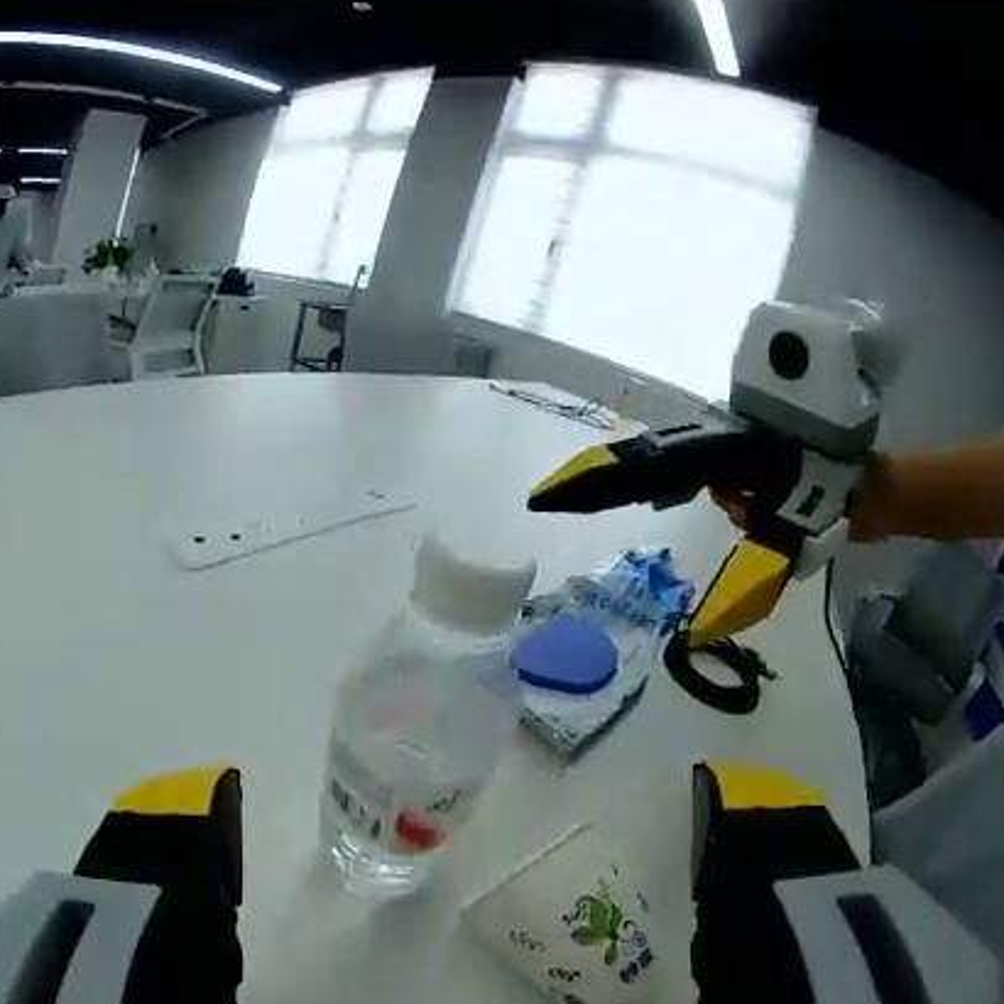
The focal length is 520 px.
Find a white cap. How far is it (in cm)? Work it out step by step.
Location: (471, 598)
Opposite edges: (414, 572), (523, 601)
Apparent span = √((523 − 414)² + (601 − 572)²) = 113 px
Actual span ≈ 3.0 cm
Distance from the camera = focal length × actual span / apparent span = 520 × 3.0 / 113 = 13.8 cm
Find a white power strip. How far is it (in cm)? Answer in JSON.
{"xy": [204, 544], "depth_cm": 40.4}
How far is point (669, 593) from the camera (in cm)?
54.6
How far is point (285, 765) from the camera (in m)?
0.25
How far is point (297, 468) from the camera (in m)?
0.60
